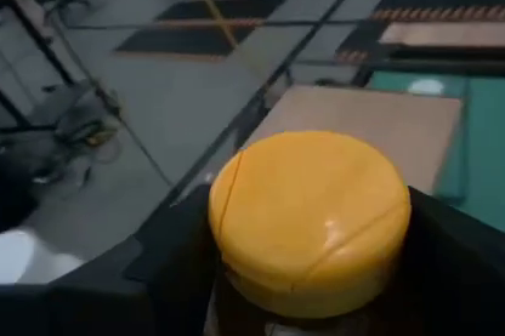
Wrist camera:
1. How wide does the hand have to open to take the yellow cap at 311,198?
43 mm
